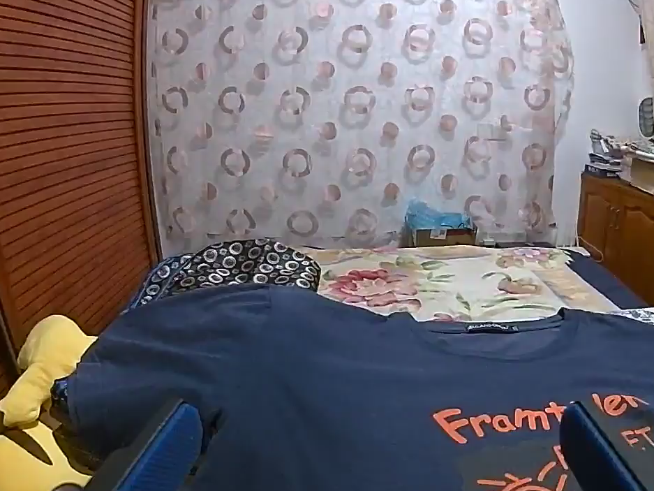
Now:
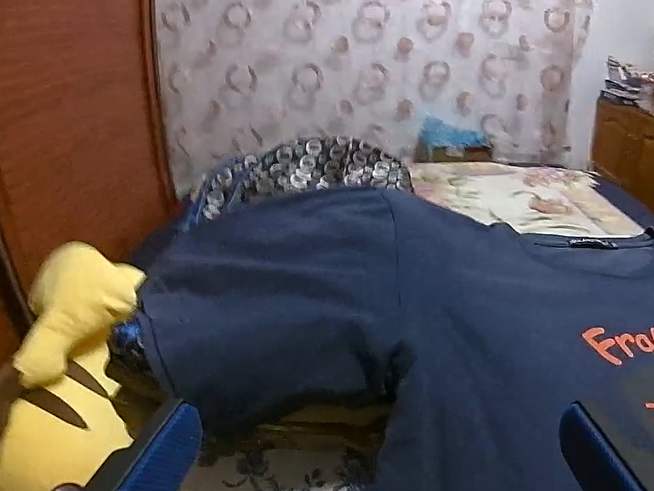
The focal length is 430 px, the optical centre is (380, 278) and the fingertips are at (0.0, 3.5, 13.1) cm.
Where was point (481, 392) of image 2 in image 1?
[301, 459]
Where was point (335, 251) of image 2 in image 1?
[215, 339]
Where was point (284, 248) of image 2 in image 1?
[181, 335]
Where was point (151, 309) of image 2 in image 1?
[80, 372]
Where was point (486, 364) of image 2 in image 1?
[317, 438]
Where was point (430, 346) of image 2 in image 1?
[256, 421]
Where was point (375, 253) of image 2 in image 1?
[244, 343]
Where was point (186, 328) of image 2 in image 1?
[97, 387]
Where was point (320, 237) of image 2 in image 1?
[207, 328]
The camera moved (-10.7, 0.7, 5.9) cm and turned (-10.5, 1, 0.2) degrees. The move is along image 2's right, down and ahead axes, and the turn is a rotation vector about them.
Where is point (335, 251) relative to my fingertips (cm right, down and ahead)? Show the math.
Match in image 1: (215, 339)
Lens distortion: too large to triangulate
Depth by eye ≈ 25.4 cm
Right of the camera = (x - centre x) × depth / focal length = (335 - 380) × 25.4 / 430 = -2.7 cm
Down from the camera = (y - centre y) × depth / focal length = (251 - 278) × 25.4 / 430 = -1.6 cm
Offset = (right, down, depth) - fingertips = (-2.7, -1.6, 25.4) - (0.0, 3.5, 13.1) = (-2.7, -5.1, 12.3) cm
Would the fingertips close on that exact spot? no
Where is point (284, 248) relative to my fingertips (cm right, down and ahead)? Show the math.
Match in image 1: (181, 335)
Lens distortion: too large to triangulate
Depth by eye ≈ 25.3 cm
Right of the camera ≈ -5.8 cm
Down from the camera ≈ -1.8 cm
Offset = (right, down, depth) - fingertips = (-5.8, -1.8, 25.3) - (0.0, 3.5, 13.1) = (-5.8, -5.3, 12.2) cm
Would the fingertips close on that exact spot? no
